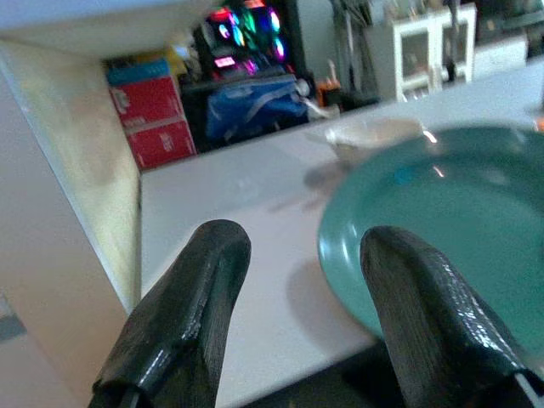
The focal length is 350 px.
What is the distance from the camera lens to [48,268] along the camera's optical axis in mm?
285

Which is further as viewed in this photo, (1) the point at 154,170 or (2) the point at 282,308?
(1) the point at 154,170

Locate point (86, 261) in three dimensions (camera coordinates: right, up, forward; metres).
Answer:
(-0.162, -0.050, 0.295)

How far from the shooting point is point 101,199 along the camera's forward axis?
0.377 m

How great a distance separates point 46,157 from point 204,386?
254 mm

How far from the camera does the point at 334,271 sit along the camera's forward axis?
0.279 metres

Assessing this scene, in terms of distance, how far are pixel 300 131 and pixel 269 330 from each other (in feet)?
2.036

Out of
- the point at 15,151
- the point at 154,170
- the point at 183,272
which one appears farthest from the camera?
the point at 154,170

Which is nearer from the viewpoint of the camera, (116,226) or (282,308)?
(282,308)

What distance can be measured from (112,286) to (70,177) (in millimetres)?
104

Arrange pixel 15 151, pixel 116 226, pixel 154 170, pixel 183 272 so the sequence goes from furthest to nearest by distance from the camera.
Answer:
1. pixel 154 170
2. pixel 116 226
3. pixel 15 151
4. pixel 183 272

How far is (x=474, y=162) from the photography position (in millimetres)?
315

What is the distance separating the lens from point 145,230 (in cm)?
51.8

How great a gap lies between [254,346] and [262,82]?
30.38 inches

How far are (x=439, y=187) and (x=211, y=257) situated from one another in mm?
297

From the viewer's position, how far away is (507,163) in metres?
0.300

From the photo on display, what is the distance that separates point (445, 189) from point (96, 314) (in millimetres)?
341

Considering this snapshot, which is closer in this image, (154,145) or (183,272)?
(183,272)

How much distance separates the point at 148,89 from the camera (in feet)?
2.647

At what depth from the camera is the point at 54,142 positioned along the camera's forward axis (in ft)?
0.927

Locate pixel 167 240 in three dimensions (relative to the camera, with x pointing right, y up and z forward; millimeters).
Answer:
(-148, -52, 473)

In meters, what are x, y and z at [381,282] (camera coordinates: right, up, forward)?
(0.028, -0.021, 0.091)

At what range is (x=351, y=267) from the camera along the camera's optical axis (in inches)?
11.15
